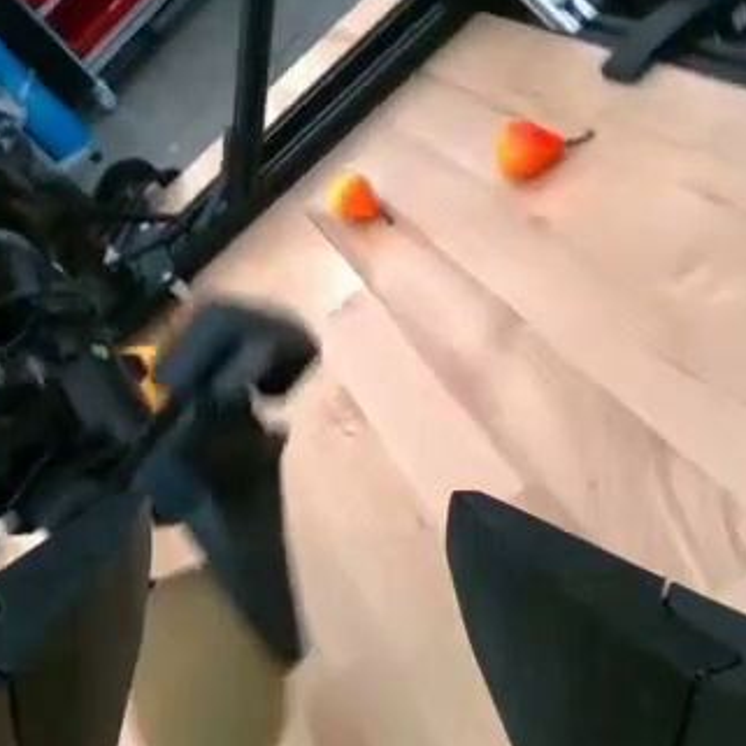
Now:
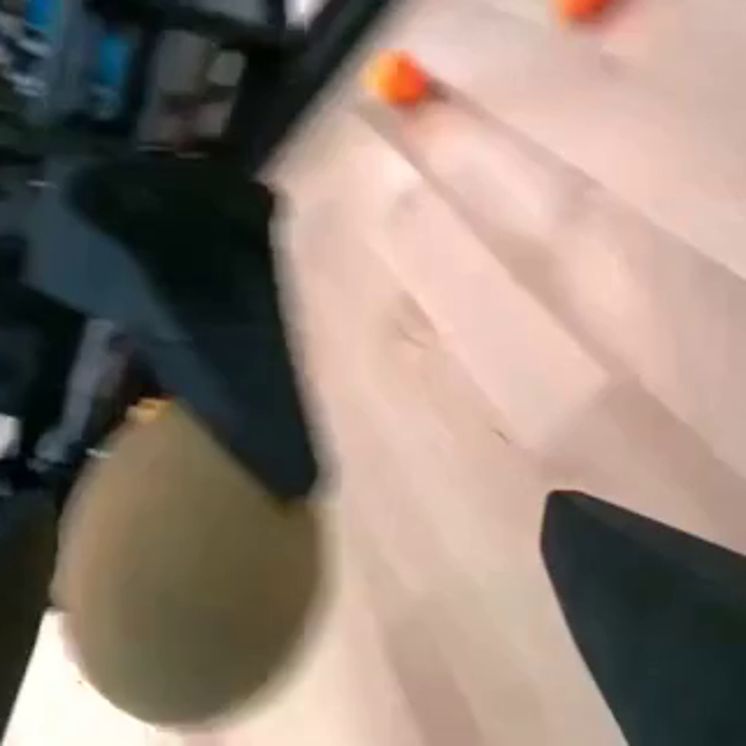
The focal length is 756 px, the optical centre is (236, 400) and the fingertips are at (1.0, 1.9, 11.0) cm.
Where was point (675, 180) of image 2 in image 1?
[586, 327]
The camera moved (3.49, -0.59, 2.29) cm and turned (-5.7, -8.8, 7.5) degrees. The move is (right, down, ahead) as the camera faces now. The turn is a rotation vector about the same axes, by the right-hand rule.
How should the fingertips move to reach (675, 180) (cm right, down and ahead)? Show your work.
Same point in image 1: (586, 327)
Lens distortion: small
Without the rotation = (586, 327) rotated by (5.7, 8.8, -7.5) degrees = (728, 181)
Parallax in x = 728 - 675 = 53 px
Pixels from centre = 728 - 236 = 492 px
Depth = (focal length · move right - pixels from centre · move ahead) / parallax = (756 · 3.49 - 492 · 2.29) / 53 = (2638.44 - 1126.68) / 53 = 1511.76 / 53 = 28.5 cm
Right of the camera ≈ 16.8 cm
Down from the camera ≈ -8.4 cm
Offset = (right, down, depth) - fingertips = (16.8, -8.4, 28.5) - (1.0, 1.9, 11.0) = (15.8, -10.3, 17.5) cm
Between the fingers? no
